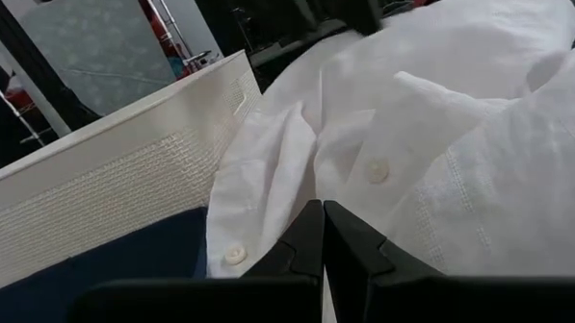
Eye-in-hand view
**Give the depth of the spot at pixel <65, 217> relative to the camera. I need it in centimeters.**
Looks like 25.9cm.

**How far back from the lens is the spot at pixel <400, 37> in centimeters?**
Approximately 20.2cm.

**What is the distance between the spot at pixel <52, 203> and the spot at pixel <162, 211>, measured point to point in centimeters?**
My estimate is 8.7cm.

